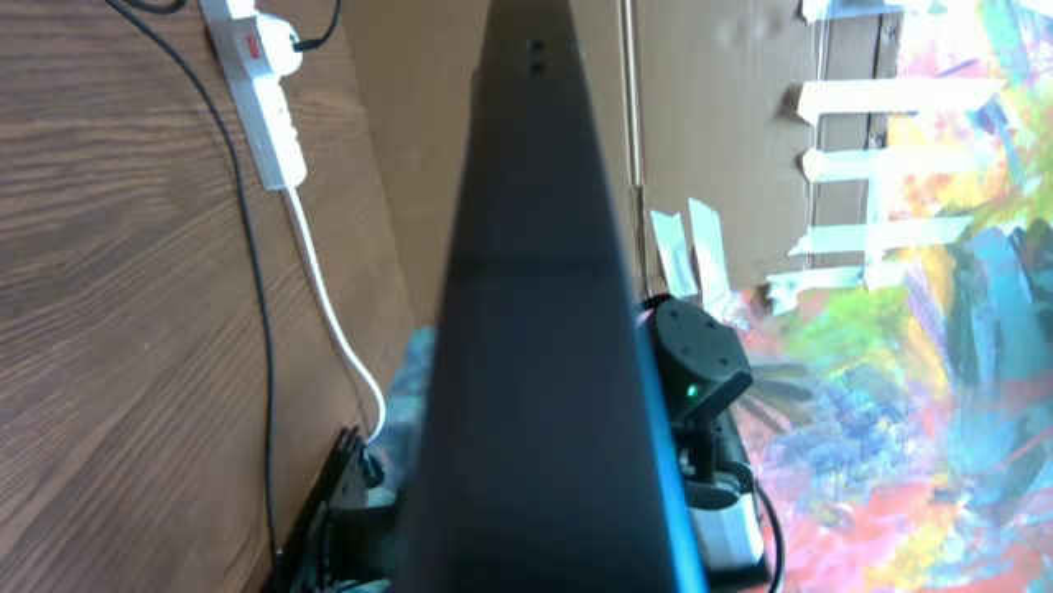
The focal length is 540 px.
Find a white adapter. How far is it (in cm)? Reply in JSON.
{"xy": [254, 38], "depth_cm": 45.4}
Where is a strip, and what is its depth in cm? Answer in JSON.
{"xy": [886, 96], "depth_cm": 89.2}
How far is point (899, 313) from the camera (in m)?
1.065
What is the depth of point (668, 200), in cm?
95.9
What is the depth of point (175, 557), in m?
0.347
